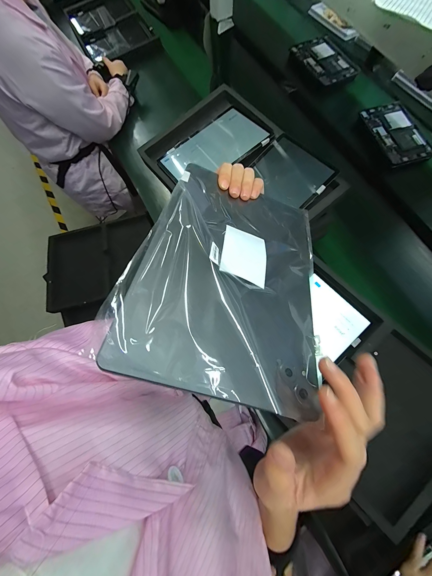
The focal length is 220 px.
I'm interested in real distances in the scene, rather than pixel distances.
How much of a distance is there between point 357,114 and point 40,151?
48.51 inches

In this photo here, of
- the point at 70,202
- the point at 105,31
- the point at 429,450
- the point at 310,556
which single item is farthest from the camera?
the point at 70,202

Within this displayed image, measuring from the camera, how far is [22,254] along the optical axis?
1781 mm

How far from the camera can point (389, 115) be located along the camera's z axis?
0.833 metres

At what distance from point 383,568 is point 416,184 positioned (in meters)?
1.059

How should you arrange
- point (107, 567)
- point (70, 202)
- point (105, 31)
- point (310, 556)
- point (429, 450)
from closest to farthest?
point (107, 567) < point (429, 450) < point (310, 556) < point (105, 31) < point (70, 202)

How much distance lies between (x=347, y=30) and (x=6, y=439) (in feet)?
5.469

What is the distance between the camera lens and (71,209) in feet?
5.688

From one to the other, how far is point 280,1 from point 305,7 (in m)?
0.144

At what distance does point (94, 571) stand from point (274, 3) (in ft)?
6.429

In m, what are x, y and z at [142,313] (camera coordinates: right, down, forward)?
(-0.053, 0.019, 0.161)

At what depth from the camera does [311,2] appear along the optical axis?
42.53 inches

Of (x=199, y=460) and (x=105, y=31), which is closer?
(x=199, y=460)

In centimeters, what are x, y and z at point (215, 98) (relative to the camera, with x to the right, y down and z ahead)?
(-0.2, -50.1, 58.7)

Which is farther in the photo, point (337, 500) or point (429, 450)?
point (429, 450)

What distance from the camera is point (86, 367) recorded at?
0.699ft

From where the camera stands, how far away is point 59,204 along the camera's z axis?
1704 mm

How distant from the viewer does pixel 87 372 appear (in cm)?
21.7

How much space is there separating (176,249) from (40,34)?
35.84 inches

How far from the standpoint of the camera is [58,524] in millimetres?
123

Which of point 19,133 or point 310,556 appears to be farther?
point 19,133

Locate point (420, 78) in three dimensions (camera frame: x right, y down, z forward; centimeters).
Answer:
(26.1, -26.6, 28.2)

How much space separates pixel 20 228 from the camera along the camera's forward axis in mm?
1842
